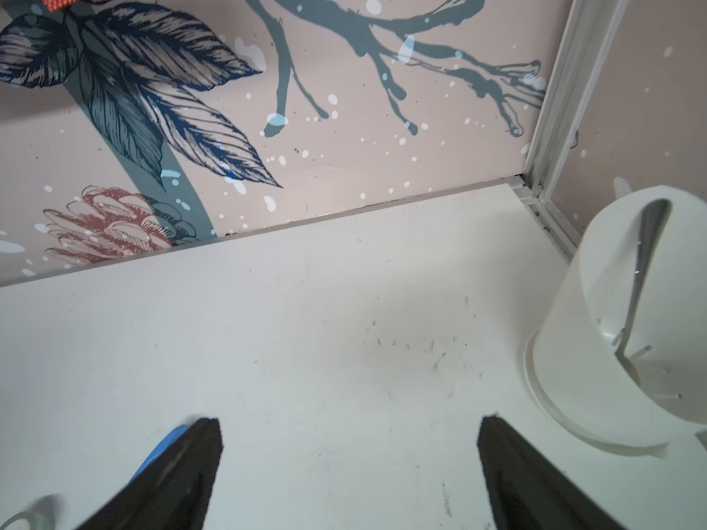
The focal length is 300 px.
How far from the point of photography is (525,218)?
1.465 ft

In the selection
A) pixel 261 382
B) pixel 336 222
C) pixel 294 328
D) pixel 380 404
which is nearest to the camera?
pixel 380 404

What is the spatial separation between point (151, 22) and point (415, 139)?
0.376 metres

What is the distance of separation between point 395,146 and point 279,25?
0.223 metres

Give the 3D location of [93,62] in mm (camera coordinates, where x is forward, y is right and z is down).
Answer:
(359, -325, -236)

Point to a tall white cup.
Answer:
[656, 321]

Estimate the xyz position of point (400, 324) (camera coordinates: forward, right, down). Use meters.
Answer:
(0.368, 0.057, 0.068)

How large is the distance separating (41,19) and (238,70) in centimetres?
21.4

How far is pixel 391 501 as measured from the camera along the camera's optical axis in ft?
0.864

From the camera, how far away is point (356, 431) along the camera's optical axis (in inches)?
11.81

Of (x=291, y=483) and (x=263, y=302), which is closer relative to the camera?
(x=291, y=483)

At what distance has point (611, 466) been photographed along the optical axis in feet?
0.860

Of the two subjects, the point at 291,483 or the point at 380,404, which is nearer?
the point at 291,483

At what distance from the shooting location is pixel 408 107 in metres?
0.452

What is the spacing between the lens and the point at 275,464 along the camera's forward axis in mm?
289

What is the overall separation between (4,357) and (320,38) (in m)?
0.594

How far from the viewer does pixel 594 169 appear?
0.424 metres

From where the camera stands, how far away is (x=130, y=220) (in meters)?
0.506
